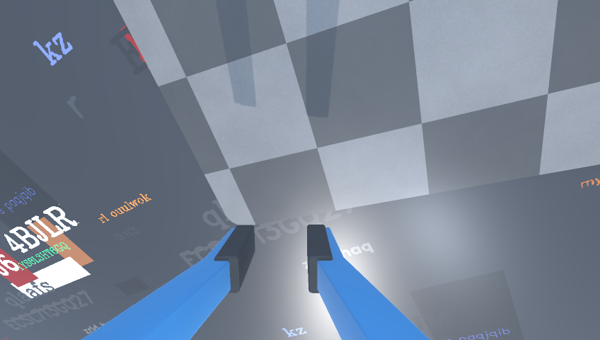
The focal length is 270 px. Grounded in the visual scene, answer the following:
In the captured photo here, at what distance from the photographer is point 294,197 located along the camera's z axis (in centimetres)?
15.6

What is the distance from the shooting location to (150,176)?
0.533 ft

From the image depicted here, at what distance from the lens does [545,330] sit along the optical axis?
0.614ft

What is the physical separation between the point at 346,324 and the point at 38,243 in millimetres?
254

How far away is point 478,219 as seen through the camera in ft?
0.49

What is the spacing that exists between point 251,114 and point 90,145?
10.2 centimetres

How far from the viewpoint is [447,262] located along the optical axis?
0.17 metres

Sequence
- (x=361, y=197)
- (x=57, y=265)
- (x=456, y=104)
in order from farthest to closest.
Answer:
(x=57, y=265)
(x=361, y=197)
(x=456, y=104)

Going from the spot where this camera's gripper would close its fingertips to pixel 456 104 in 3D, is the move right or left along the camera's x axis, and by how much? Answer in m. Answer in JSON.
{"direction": "right", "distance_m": 0.080}

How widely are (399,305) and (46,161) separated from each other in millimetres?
252

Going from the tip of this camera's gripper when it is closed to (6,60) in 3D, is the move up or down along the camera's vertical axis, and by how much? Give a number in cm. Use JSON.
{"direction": "up", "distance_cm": 8.7}

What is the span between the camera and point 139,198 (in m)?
0.17

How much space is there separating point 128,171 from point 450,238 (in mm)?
197

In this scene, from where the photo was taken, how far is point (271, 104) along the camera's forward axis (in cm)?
13.2

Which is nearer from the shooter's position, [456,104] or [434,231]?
[456,104]

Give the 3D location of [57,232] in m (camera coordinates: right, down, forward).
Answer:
(-0.178, 0.045, 0.196)

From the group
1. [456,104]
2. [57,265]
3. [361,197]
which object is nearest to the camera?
[456,104]

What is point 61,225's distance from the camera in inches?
7.56

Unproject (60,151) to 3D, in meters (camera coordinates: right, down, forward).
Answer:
(-0.144, -0.011, 0.161)

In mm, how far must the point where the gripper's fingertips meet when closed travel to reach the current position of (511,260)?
144

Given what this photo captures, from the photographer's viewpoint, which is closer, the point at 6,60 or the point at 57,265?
the point at 6,60

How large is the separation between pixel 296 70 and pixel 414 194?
0.296 ft

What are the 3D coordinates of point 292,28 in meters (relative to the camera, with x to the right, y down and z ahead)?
(-0.003, -0.060, 0.115)

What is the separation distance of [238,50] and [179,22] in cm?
2.8

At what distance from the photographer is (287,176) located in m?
0.15

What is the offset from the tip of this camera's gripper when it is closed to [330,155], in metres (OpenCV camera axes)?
(0.024, -0.039, 0.019)
